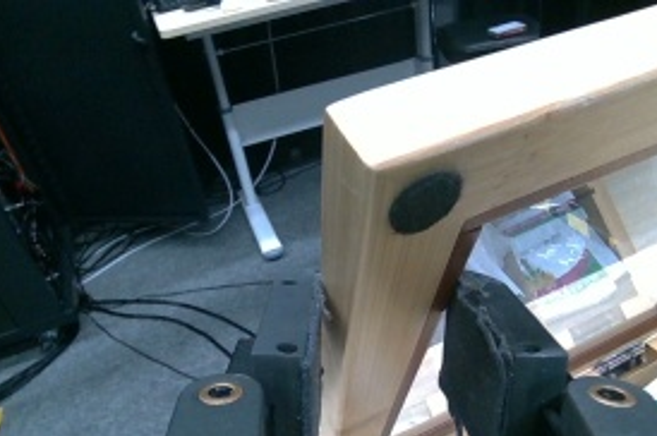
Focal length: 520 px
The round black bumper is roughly 1.3 cm across.
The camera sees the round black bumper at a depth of 7.7 cm.
